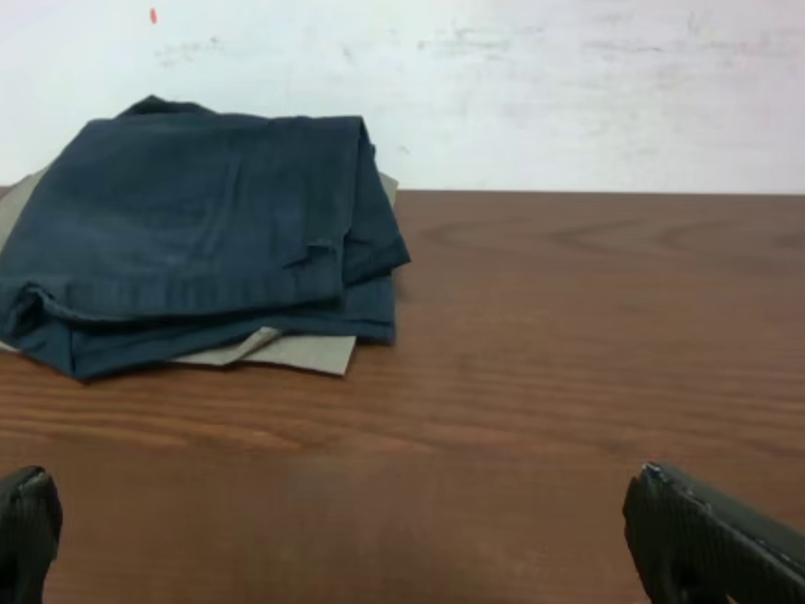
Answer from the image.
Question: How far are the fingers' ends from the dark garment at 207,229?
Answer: About 12.4 inches from the dark garment at 207,229.

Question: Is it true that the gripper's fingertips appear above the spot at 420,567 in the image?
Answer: Yes.

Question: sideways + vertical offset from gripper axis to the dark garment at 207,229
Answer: You'd move 3.5 inches to the left and 2.7 inches down.

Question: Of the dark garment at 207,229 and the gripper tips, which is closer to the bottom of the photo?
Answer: The gripper tips are closer to the bottom edge than the dark garment at 207,229.

